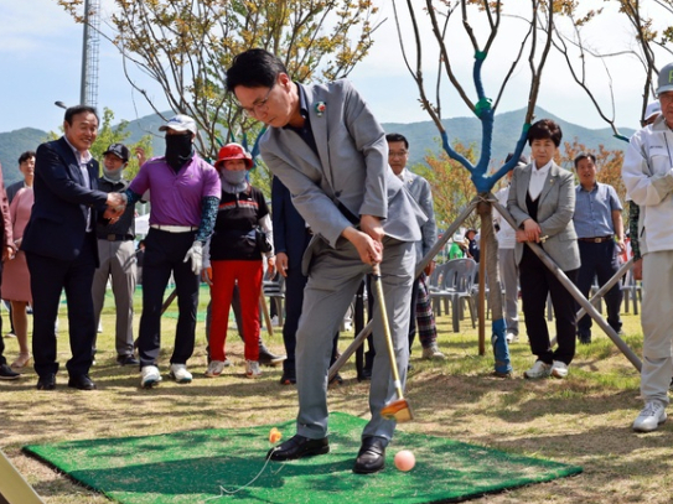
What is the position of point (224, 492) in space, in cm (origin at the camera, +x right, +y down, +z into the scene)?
(-47, 101, 378)

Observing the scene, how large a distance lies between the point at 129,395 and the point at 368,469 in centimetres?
302

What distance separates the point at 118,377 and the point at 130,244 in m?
1.30

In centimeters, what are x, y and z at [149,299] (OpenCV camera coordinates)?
(-144, 36, 693)

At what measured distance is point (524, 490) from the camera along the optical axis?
380cm

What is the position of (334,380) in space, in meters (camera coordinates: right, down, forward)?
(-0.02, 1.00, 6.93)

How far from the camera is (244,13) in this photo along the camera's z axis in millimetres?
10339

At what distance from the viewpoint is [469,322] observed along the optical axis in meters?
14.3

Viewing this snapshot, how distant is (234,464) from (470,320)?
35.9 feet

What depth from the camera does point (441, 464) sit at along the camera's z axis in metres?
4.28

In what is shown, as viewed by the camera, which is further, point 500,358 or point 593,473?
point 500,358

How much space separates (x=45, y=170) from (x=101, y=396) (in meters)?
1.69

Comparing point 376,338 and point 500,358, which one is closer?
point 376,338

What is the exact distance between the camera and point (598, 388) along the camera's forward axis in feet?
21.6

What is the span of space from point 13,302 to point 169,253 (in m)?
2.30

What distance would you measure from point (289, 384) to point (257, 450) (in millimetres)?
2379

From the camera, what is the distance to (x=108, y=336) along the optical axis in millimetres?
10984

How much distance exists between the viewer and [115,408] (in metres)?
6.06

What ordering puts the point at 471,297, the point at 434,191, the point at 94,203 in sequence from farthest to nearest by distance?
the point at 434,191 → the point at 471,297 → the point at 94,203

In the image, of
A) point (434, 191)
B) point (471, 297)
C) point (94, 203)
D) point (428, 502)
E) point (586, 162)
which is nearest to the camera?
point (428, 502)

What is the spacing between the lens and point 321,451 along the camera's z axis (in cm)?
447

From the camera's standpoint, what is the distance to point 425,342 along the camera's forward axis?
8.55 m
